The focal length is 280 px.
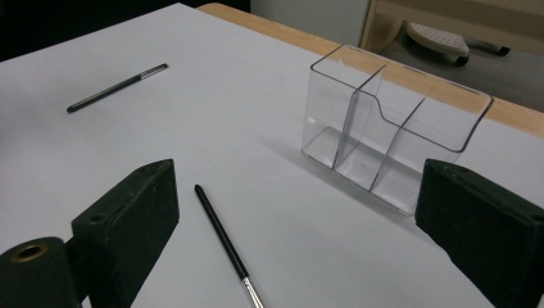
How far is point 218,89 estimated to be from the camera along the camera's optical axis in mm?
384

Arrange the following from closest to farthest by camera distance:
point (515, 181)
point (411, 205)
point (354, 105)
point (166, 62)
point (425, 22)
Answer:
point (354, 105) → point (411, 205) → point (515, 181) → point (166, 62) → point (425, 22)

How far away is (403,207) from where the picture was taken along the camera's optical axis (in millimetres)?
248

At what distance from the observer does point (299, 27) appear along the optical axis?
160.3 centimetres

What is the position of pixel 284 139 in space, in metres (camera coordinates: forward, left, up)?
(0.316, -0.015, 0.016)

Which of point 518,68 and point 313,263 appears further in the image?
point 518,68

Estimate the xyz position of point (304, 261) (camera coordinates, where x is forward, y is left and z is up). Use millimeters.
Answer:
(222, -27, -85)

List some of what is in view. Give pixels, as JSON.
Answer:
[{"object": "clear hard-plastic organizer", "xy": [393, 125]}]

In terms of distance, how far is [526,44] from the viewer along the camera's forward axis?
3.550 ft

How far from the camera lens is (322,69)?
0.244 meters

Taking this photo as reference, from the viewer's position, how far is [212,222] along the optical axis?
24.2 centimetres

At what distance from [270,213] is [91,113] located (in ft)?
0.863

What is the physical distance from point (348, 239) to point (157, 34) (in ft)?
1.558

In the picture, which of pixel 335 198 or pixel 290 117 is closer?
pixel 335 198

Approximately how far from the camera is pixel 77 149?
0.303 metres

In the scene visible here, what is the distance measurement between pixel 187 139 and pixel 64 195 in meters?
0.127

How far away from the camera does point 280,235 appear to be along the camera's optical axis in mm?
237

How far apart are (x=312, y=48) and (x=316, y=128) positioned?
0.295 m
